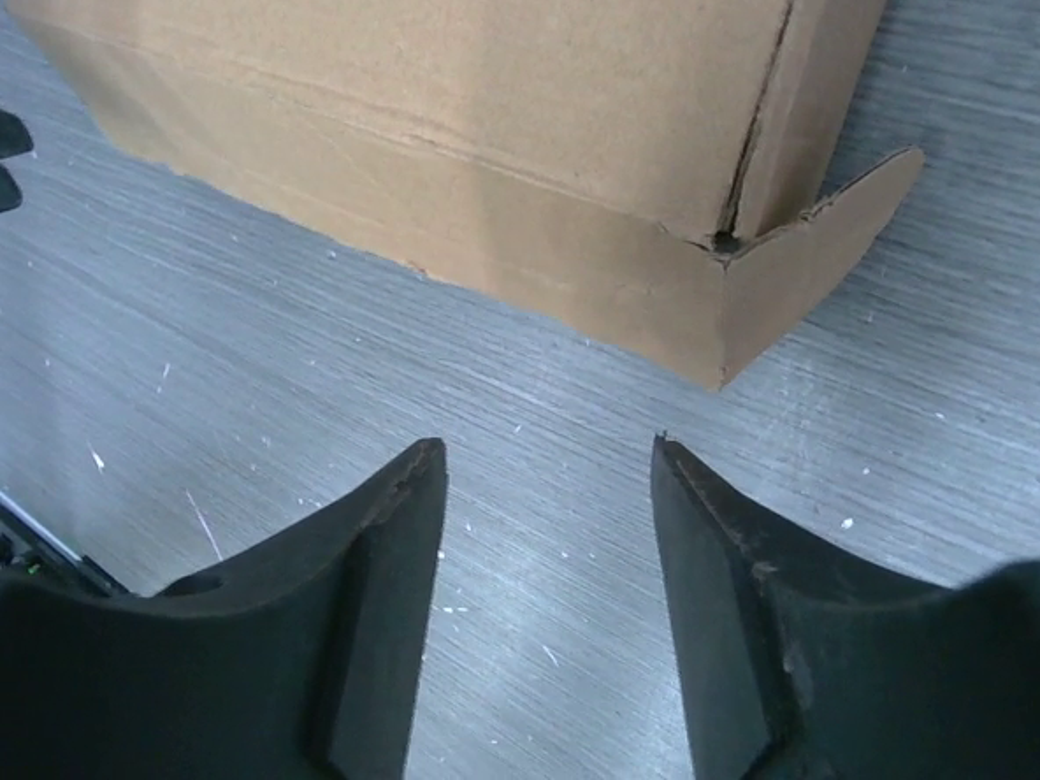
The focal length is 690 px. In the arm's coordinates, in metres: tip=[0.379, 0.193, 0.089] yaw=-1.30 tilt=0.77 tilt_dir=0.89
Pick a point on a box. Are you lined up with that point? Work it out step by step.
Box: at (584, 129)
Going straight down, the gripper lands at: (668, 365)
Offset right in the picture ≈ 0.005 m (measured parallel to the ground, though from here the point appears left of the landing spot)
Offset up in the picture ≈ 0.066 m
Picture right, in the arm's axes = (cos(yaw), sin(yaw)) = (cos(-1.30), sin(-1.30)) = (0.267, -0.964)
Picture up, in the arm's axes = (-sin(yaw), cos(yaw)) = (0.964, 0.267)
Move = offset right · picture right + offset up · picture up = 0.005 · (0.267, -0.964) + 0.066 · (0.964, 0.267) = (0.065, 0.013) m
Goal = tip + move = (0.379, 0.193) + (0.065, 0.013) = (0.444, 0.206) m
Distance to move = √(0.065² + 0.013²) = 0.066 m
Lined up (within 0.02 m)? 0.066 ≥ 0.02, so no
